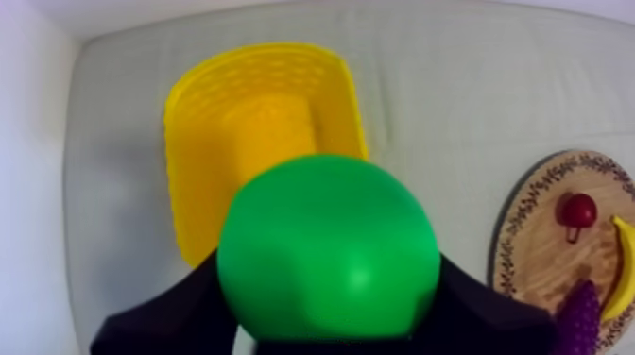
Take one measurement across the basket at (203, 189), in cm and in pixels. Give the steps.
True span ≈ 20.5 cm
Opposite edges: (169, 183), (349, 69)
Span in pixels = √((349 - 169)² + (183 - 69)²) = 213 px
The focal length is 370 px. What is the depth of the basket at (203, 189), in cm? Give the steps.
Depth = focal length × true span / span in pixels = 370 × 20.5 / 213 = 35.6 cm
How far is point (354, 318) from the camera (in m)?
0.09
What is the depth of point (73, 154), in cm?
45.6
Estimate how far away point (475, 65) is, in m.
0.47
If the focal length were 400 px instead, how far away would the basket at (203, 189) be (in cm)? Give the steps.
Depth = focal length × true span / span in pixels = 400 × 20.5 / 213 = 38.5 cm
